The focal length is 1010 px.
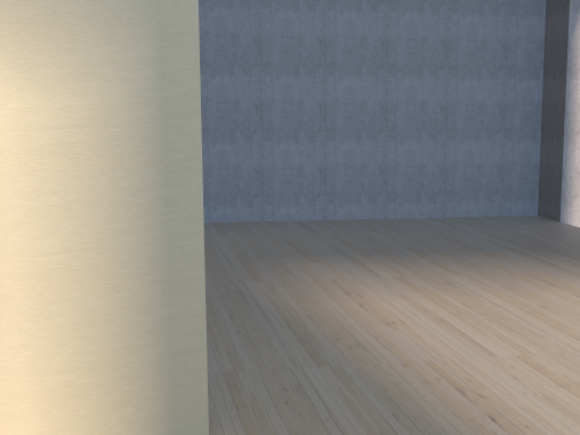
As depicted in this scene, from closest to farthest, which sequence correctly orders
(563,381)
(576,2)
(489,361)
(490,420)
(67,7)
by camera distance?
(67,7), (490,420), (563,381), (489,361), (576,2)

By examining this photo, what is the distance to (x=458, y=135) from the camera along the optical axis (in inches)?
324

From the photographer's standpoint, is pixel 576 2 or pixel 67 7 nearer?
pixel 67 7

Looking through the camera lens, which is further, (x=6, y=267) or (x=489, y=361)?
(x=489, y=361)

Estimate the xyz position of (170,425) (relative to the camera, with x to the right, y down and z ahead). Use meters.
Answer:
(-0.32, 0.56, 2.73)

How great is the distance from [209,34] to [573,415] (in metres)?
5.37

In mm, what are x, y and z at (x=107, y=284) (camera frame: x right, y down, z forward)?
(-468, 176, 2656)

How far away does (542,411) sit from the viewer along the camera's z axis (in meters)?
3.10

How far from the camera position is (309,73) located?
798 cm

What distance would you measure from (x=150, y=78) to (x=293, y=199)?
547 cm

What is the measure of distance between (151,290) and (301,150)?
5429 mm

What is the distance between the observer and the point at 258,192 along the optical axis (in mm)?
8017

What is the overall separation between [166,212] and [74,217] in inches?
9.0

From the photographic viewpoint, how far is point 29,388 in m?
2.65

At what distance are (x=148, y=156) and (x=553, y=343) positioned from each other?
2.06 meters

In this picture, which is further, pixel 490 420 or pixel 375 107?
pixel 375 107

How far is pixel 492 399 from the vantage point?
128 inches

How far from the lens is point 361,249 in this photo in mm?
6542

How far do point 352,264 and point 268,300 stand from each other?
117cm

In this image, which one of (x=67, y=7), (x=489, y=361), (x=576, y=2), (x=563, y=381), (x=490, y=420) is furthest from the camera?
(x=576, y=2)

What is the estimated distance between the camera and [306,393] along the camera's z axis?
11.0 feet

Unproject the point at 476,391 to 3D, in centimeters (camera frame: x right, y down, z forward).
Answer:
(63, 58, 334)

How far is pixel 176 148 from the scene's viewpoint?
265 cm
